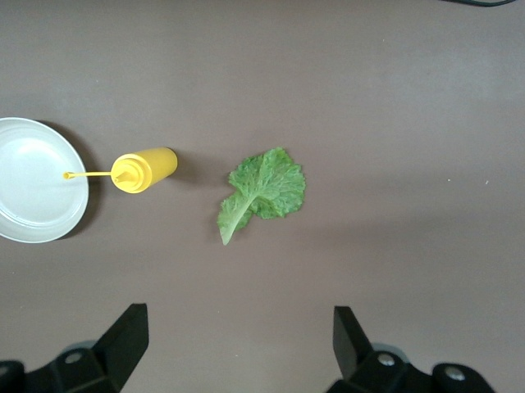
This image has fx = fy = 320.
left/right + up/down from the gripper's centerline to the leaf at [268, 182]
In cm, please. right: 2.1 centimetres, up: 4.5 centimetres
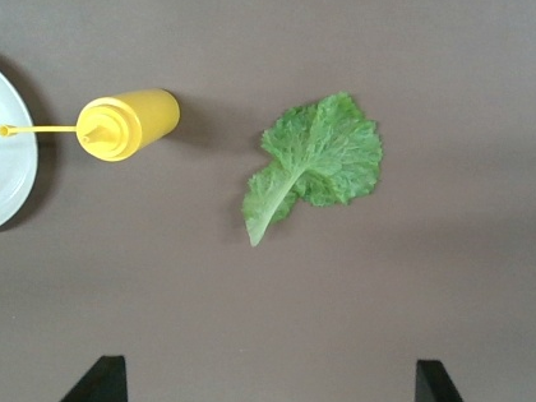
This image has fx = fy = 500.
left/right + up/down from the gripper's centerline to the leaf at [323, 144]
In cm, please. right: 2.9 centimetres, up: 6.7 centimetres
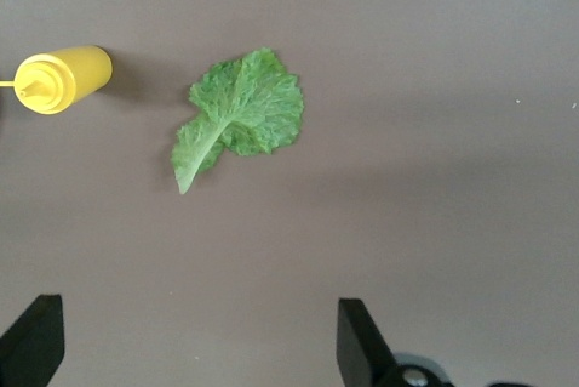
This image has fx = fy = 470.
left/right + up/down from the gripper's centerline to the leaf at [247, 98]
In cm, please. right: 2.7 centimetres, up: 6.2 centimetres
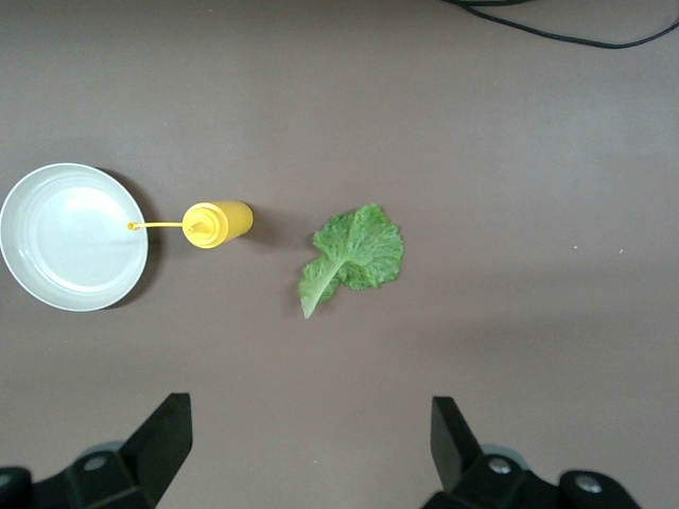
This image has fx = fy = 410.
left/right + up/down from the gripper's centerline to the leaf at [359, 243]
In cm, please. right: 3.7 centimetres, up: 3.2 centimetres
